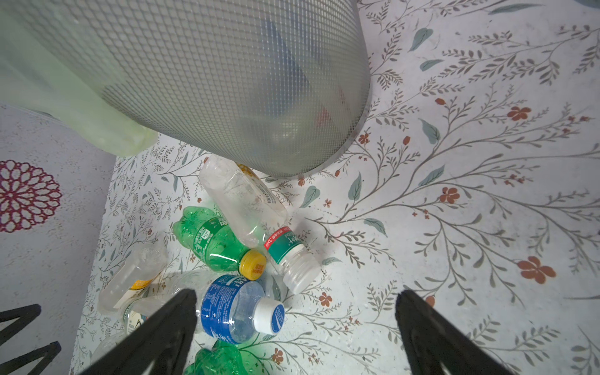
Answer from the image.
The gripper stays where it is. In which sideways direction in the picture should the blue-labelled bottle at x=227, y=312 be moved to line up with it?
right
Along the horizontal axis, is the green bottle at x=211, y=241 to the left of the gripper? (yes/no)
yes
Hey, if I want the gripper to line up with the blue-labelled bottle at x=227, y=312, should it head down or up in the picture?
down
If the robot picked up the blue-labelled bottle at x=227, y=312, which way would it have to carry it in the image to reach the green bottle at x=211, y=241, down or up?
up
